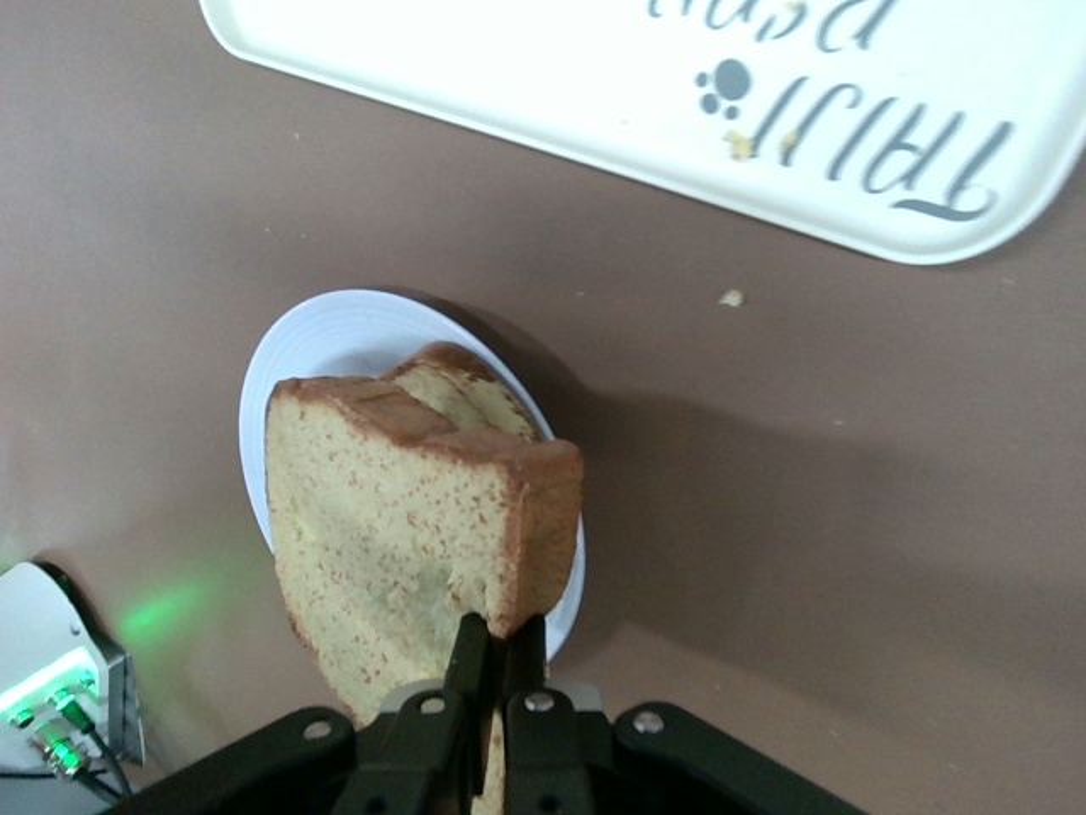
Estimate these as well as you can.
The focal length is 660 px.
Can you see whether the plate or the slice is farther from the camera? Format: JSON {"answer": "plate"}
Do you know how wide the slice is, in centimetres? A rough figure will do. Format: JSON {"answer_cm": 11}
